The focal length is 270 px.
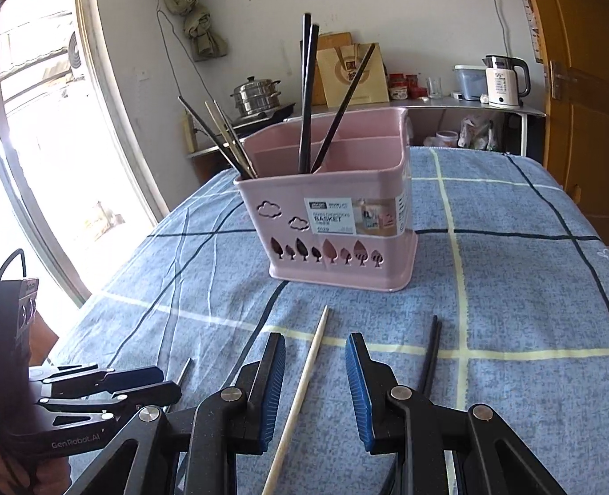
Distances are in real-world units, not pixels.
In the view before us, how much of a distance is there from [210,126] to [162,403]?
177.0cm

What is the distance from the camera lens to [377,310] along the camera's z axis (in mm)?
215

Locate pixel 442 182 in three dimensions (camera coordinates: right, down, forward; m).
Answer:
(0.209, -0.104, 0.375)

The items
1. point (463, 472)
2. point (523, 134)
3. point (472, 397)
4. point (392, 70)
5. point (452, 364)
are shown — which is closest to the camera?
point (463, 472)

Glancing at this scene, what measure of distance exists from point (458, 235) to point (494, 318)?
11.6 cm

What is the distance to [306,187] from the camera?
0.677 feet

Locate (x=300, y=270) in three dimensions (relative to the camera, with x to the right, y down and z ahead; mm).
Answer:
(-4, 23, 269)

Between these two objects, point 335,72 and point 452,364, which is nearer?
point 452,364

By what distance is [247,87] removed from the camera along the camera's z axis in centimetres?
127.4

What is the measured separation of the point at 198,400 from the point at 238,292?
4.77 inches

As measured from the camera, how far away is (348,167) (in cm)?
22.8

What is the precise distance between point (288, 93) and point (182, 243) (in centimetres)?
147.2

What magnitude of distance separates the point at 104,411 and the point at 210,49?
1.943 metres

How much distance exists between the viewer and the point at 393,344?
0.184 m

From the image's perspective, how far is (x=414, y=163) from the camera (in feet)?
1.463

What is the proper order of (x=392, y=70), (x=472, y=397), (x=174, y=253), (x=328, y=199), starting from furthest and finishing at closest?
(x=392, y=70)
(x=174, y=253)
(x=328, y=199)
(x=472, y=397)

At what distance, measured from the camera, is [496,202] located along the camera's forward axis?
294 millimetres

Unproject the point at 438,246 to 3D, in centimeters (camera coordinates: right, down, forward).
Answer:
(13.8, -0.4, 26.0)

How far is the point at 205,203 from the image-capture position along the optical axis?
535mm

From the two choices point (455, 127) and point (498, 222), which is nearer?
point (498, 222)

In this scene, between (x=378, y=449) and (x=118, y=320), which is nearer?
(x=378, y=449)

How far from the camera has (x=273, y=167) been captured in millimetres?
259

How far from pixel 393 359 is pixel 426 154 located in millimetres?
424
